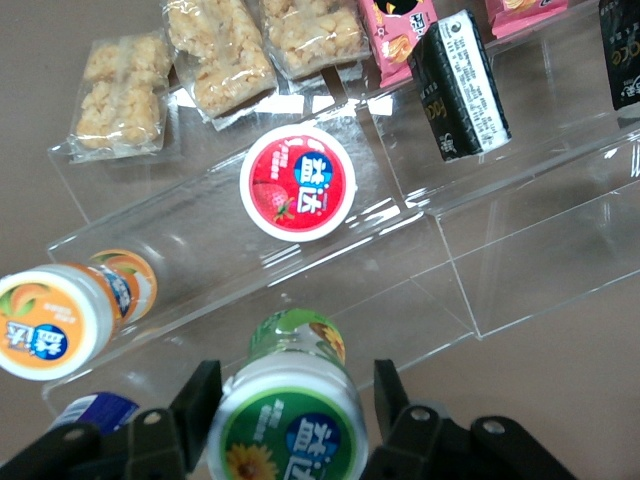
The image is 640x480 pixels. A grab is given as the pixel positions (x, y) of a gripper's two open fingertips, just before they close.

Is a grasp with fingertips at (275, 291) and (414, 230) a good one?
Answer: No

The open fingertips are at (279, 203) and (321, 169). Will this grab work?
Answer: No

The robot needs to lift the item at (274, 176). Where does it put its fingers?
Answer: [[247, 231], [354, 140]]

